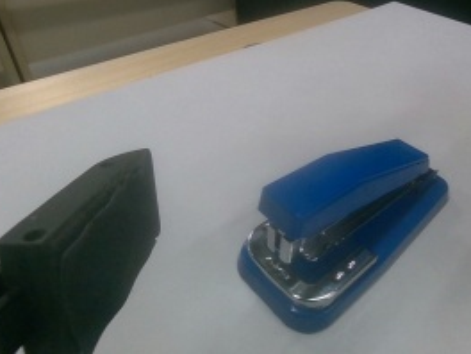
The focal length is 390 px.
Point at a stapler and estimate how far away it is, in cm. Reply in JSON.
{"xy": [348, 210], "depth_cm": 17.6}
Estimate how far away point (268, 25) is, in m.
0.53
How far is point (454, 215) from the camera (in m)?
0.24
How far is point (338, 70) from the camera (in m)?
0.39
